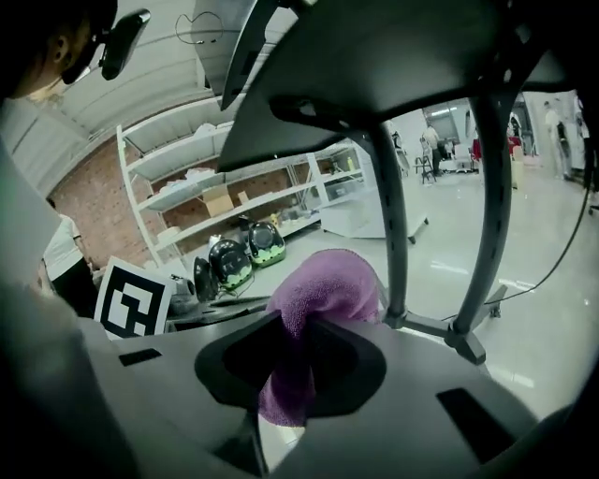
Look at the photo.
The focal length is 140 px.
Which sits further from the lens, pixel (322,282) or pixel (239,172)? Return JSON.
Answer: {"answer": "pixel (239,172)"}
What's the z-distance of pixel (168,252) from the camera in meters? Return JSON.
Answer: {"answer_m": 1.53}
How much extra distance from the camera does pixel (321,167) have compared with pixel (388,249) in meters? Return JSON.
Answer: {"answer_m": 2.12}
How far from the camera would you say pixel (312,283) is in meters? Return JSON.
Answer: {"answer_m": 0.10}
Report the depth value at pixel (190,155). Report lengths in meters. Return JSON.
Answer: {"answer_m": 1.28}
